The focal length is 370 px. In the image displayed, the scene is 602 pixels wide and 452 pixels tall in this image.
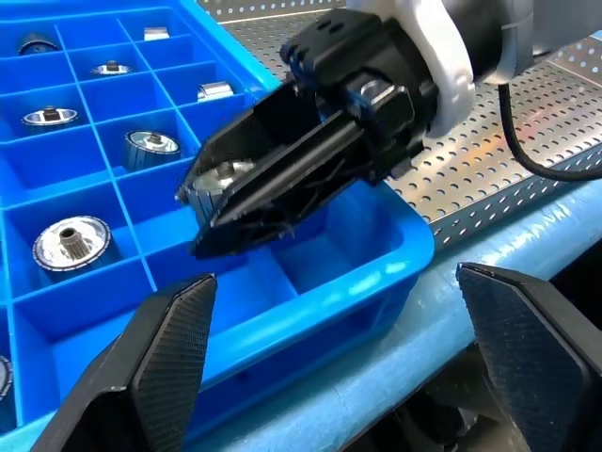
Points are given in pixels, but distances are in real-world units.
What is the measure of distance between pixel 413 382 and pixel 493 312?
0.14 m

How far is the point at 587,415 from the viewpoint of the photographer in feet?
0.20

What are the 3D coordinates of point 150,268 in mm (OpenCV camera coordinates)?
(-73, 18, 182)

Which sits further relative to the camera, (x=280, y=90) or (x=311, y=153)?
(x=280, y=90)

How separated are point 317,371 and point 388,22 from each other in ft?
0.55

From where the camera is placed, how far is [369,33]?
0.434 ft

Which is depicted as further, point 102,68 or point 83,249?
point 102,68

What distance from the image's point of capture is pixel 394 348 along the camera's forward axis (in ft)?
0.71

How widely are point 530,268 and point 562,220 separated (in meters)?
0.07

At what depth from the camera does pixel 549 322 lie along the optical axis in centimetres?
6.9

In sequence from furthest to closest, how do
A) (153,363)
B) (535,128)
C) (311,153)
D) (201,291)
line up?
1. (535,128)
2. (311,153)
3. (201,291)
4. (153,363)

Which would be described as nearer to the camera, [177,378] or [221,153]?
[177,378]

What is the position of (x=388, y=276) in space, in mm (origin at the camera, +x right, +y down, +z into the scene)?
(36, 18, 149)

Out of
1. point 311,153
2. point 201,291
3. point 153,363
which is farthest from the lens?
point 311,153

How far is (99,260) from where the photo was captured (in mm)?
186

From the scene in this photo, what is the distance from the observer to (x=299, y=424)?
18.3cm

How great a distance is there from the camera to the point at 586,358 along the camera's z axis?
62 millimetres

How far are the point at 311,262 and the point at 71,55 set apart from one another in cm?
21.6

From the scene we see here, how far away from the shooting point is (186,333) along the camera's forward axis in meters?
0.08

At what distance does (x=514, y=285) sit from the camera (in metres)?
0.08

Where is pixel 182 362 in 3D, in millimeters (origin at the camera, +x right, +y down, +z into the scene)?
(-25, 28, 80)

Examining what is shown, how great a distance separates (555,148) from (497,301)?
1.169 feet

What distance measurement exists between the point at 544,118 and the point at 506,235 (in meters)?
0.21
